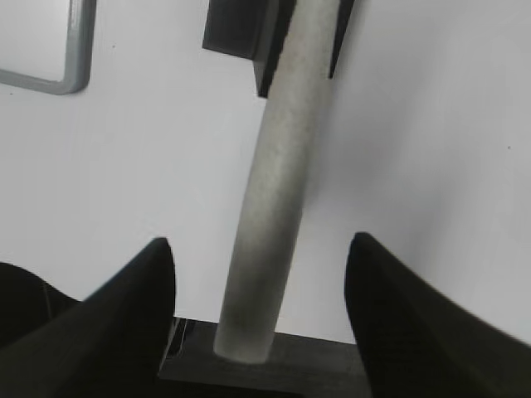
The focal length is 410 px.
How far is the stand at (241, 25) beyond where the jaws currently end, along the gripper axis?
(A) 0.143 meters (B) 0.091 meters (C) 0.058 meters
(A) 0.143 meters
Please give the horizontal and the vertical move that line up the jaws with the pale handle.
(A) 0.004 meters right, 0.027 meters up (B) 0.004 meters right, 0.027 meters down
(A) 0.004 meters right, 0.027 meters up
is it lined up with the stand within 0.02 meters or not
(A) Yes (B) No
(B) No
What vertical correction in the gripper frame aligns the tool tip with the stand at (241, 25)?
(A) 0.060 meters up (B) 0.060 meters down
(A) 0.060 meters up
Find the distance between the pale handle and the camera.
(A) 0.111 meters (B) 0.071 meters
(A) 0.111 meters
